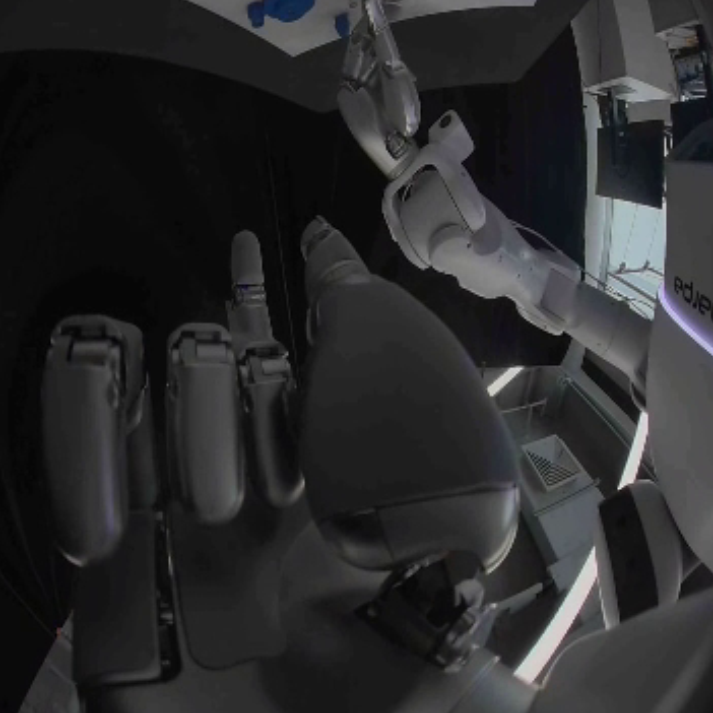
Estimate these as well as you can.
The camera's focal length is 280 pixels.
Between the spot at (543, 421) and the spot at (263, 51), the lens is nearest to the spot at (263, 51).
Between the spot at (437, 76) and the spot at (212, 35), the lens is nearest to the spot at (212, 35).
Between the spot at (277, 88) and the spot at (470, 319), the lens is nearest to the spot at (277, 88).
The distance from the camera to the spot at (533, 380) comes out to 117.6 in.
